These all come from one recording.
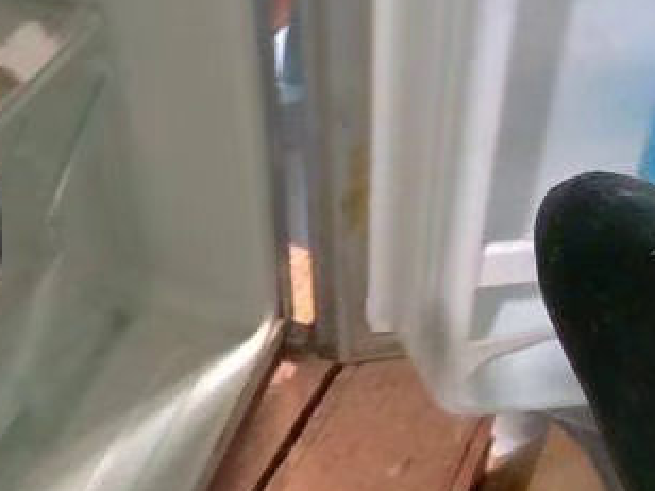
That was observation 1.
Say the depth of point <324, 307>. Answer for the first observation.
54.2 cm.
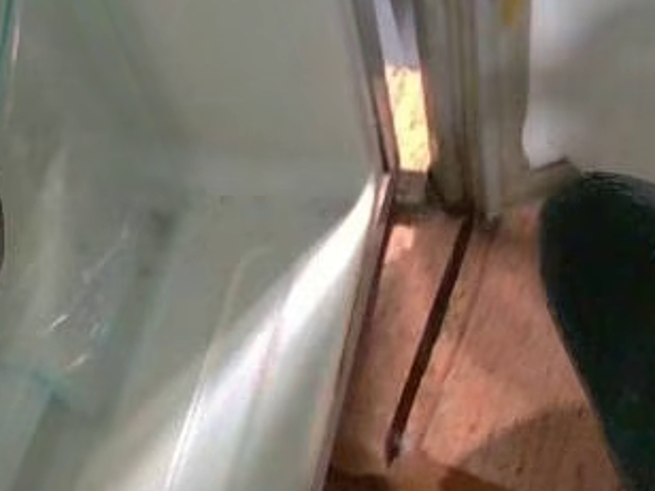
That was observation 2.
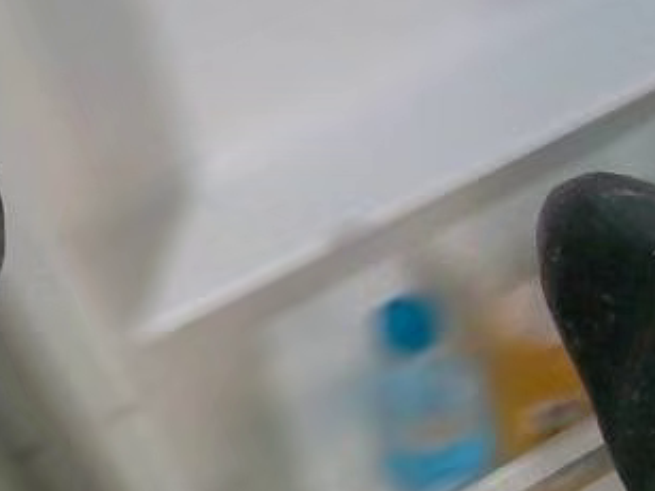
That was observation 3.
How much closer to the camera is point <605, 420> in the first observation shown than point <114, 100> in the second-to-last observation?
21.6 cm.
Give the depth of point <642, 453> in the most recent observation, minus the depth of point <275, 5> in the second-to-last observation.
-19.2 cm.
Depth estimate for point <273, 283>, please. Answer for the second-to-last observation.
34.1 cm.
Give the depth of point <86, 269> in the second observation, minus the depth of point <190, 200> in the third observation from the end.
-16.9 cm.
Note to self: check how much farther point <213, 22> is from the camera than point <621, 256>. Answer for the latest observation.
25.2 cm.
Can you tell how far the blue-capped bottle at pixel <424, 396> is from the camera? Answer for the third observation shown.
47.9 cm.
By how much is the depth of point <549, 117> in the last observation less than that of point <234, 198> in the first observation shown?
10.1 cm.
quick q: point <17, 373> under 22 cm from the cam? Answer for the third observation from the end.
No.
